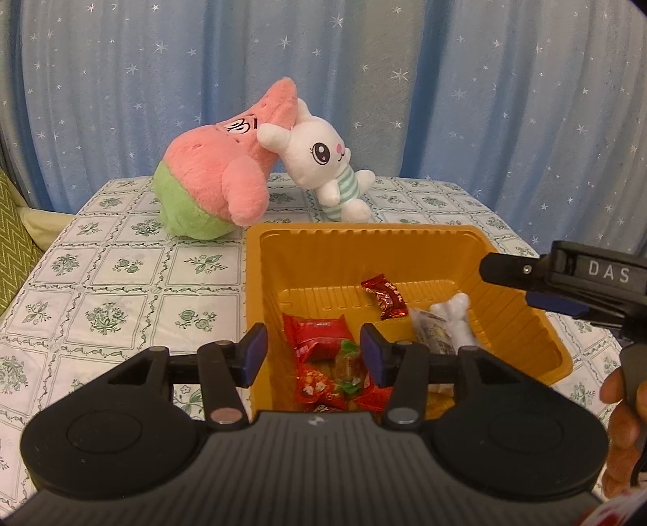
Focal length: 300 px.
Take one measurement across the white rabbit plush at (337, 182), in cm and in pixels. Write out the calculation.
Actual size ≈ 15.8 cm
Edges: (291, 129), (369, 218)
Size in pixels = √((369 - 291)² + (218 - 129)²) = 118 px
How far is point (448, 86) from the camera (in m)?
0.572
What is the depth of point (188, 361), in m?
0.088
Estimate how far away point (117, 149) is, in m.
0.678
